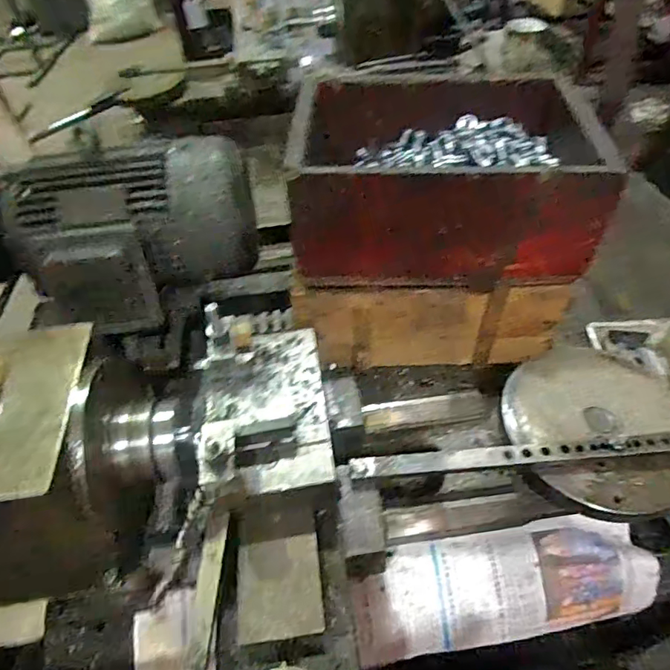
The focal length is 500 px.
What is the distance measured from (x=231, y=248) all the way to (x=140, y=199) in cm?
12.7

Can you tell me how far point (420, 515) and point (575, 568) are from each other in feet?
0.59

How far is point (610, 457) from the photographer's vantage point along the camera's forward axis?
483mm

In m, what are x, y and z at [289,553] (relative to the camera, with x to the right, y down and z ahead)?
(-0.039, 0.185, 0.429)

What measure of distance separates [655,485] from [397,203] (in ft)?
1.25

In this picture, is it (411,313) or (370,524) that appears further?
(411,313)

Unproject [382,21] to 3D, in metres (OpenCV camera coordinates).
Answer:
(0.105, -0.699, 1.122)

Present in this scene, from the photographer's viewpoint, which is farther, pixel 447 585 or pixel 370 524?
pixel 447 585

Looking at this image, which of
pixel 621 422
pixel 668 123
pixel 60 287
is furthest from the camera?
pixel 668 123

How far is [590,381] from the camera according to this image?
54.5 cm

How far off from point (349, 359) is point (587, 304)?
1.320 feet

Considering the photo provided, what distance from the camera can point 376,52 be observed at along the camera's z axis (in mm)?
1159

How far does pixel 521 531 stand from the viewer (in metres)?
0.55

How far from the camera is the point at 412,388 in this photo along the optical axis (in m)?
0.74

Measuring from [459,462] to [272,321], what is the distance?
257mm

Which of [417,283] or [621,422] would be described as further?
[417,283]

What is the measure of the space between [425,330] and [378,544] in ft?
1.04

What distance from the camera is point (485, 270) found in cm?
60.1

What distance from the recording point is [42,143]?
88.4 centimetres

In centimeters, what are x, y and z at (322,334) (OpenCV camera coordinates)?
(-1.8, -0.1, 69.2)

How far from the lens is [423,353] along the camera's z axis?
72.2 centimetres

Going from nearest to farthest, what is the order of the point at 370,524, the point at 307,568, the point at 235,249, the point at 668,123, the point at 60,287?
the point at 307,568 < the point at 370,524 < the point at 60,287 < the point at 235,249 < the point at 668,123

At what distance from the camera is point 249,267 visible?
2.364 ft
